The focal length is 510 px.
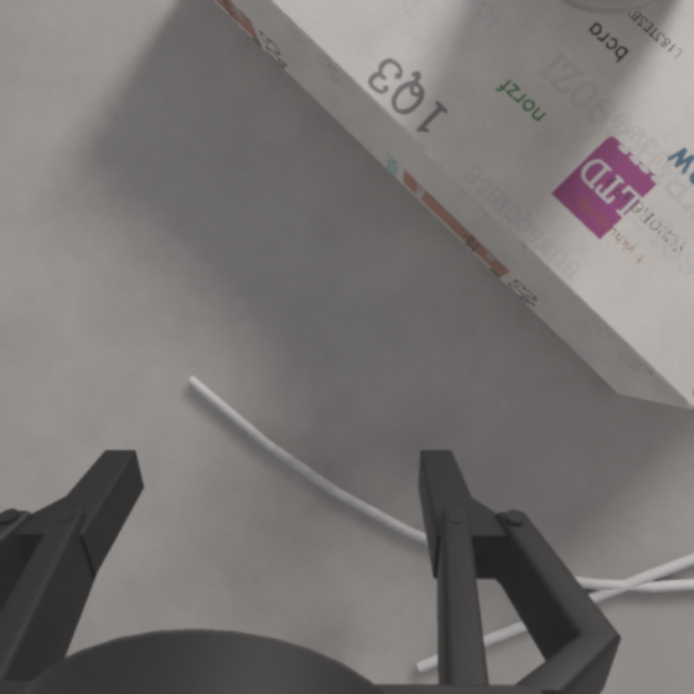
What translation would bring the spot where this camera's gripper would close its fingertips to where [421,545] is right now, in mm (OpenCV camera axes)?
(52, 40, 41)

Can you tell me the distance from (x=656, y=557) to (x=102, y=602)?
22.4cm

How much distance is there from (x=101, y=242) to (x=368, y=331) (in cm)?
11.8

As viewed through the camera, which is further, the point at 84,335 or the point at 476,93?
the point at 84,335

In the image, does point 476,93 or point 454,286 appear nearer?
point 476,93

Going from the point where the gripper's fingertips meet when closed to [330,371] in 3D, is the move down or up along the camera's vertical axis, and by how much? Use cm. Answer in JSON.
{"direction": "up", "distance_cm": 2.9}

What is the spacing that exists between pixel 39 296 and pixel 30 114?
0.077 meters

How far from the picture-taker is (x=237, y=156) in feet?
0.685

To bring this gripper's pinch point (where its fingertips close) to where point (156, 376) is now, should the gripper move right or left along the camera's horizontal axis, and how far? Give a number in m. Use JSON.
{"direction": "left", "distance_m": 0.057}

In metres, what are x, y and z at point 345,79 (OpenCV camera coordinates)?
(-0.001, -0.084, 0.160)

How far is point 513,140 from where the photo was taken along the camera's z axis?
152 mm

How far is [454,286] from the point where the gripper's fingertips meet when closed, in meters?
0.098

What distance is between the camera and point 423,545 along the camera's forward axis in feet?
0.667

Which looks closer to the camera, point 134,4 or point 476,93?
point 476,93

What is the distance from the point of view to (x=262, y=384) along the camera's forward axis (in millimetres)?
208

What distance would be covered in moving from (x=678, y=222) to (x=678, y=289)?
0.064ft

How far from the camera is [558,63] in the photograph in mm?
151

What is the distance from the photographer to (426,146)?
0.154 meters

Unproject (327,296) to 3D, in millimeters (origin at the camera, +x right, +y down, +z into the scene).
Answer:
(-8, -20, 206)

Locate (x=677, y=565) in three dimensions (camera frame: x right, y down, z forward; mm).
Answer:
(124, 82, 192)

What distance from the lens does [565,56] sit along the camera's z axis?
0.151 meters

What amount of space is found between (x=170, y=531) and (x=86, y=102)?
18.3cm

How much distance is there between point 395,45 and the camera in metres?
0.155

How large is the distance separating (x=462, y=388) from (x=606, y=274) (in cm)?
7.1

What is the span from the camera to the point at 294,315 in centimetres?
20.7
